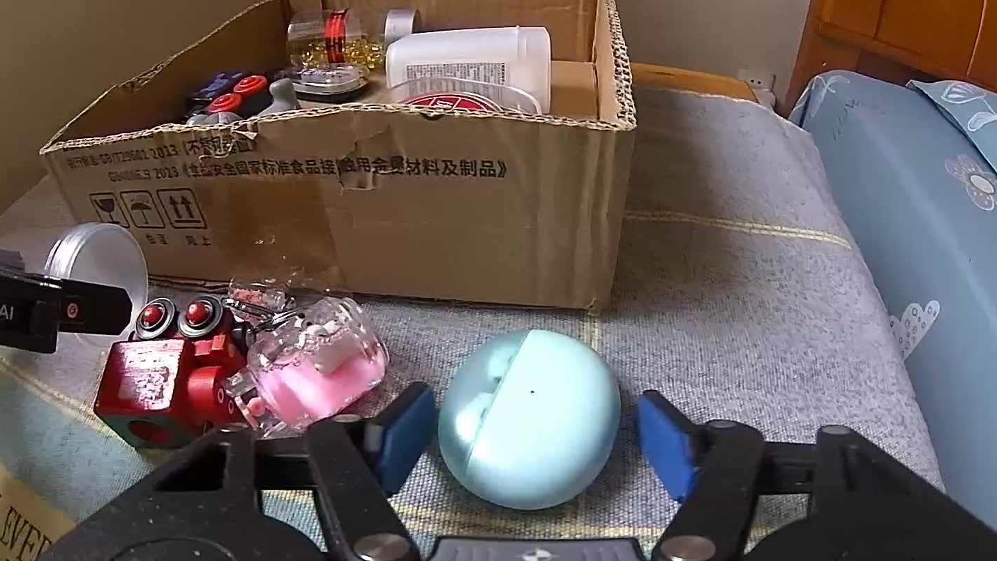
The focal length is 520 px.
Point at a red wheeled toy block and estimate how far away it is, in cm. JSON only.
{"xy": [170, 384], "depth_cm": 12.8}
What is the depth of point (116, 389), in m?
0.124
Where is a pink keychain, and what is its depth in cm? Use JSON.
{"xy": [317, 370], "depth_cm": 14.2}
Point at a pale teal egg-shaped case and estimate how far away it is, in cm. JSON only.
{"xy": [529, 415], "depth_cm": 12.2}
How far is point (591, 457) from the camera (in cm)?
12.0
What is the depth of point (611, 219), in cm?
15.6
